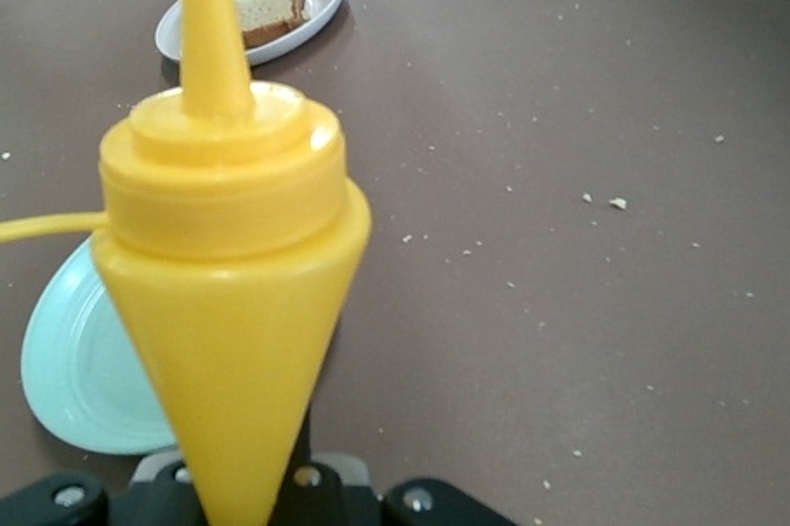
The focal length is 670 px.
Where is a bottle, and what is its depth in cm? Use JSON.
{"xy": [230, 245], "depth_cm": 9.7}
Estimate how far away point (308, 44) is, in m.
0.622
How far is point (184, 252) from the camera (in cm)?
9.7
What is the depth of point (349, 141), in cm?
49.9
